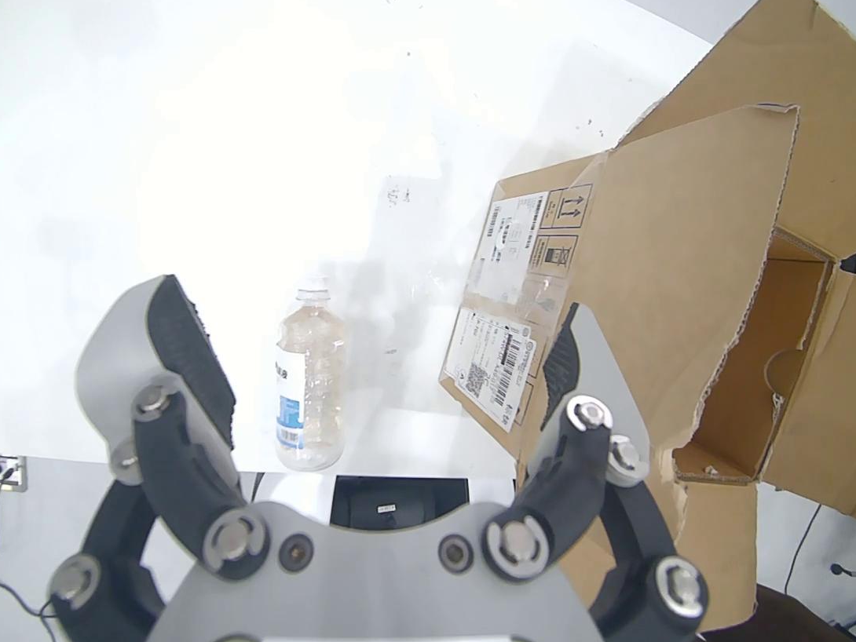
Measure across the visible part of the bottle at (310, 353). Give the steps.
Actual size: about 18.3 cm
Edges: (310, 276), (310, 470)
Apparent size = 470 - 276 = 194 px
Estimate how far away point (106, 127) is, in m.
0.325
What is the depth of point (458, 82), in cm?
38.9
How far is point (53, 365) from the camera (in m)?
0.340
